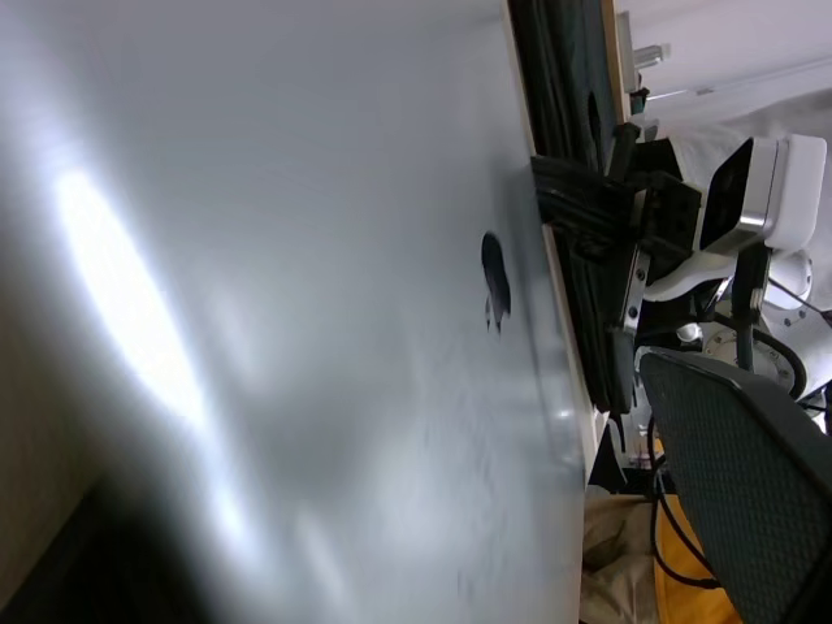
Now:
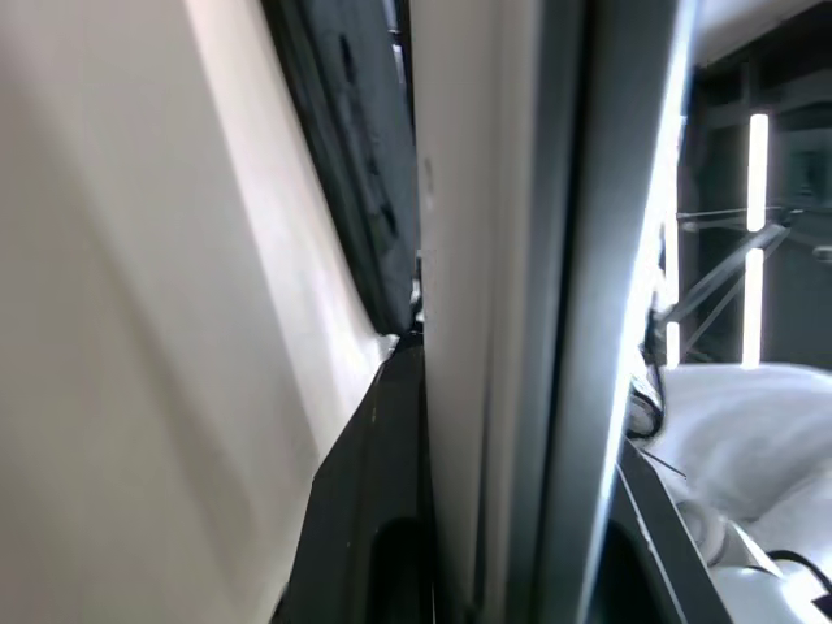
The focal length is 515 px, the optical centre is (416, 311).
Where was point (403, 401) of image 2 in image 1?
on the gripper
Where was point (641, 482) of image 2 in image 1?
on the gripper
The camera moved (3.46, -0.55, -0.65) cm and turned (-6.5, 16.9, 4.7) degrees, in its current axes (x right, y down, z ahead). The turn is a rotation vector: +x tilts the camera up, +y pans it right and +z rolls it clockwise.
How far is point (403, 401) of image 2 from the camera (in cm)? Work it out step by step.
In image 1: it moves with the camera, so can't triangulate
Depth: about 7.0 cm
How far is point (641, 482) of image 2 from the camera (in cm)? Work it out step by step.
In image 1: it moves with the camera, so can't triangulate
Depth: about 6.8 cm
